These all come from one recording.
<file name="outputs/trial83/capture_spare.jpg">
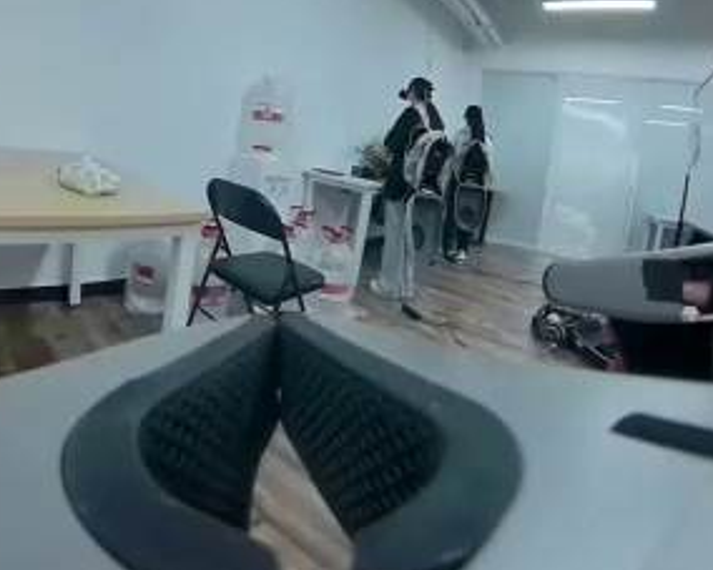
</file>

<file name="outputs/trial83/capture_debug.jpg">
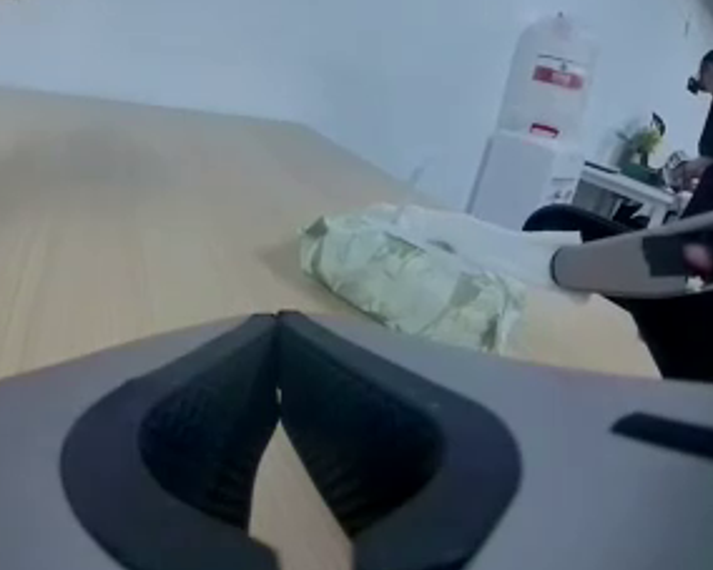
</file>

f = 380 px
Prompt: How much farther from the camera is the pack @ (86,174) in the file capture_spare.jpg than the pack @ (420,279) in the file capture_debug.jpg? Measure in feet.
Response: 1.7 feet.

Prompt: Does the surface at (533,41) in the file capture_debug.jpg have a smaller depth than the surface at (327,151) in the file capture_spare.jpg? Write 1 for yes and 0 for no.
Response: 1

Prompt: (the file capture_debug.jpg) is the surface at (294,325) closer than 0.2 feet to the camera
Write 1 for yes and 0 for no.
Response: 0

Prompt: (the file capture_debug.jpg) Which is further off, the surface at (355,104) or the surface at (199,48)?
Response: The surface at (355,104).

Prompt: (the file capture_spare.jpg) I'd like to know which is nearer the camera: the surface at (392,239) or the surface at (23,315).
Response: The surface at (23,315).

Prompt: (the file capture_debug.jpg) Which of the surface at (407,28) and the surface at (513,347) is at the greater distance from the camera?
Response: The surface at (407,28).

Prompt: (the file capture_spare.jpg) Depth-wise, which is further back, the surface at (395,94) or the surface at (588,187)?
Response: The surface at (588,187).

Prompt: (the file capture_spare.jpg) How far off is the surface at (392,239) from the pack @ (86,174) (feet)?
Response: About 6.4 feet.

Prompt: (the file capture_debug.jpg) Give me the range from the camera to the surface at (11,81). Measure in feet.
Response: About 1.6 feet.

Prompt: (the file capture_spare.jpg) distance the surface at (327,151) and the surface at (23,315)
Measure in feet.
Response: About 7.4 feet.

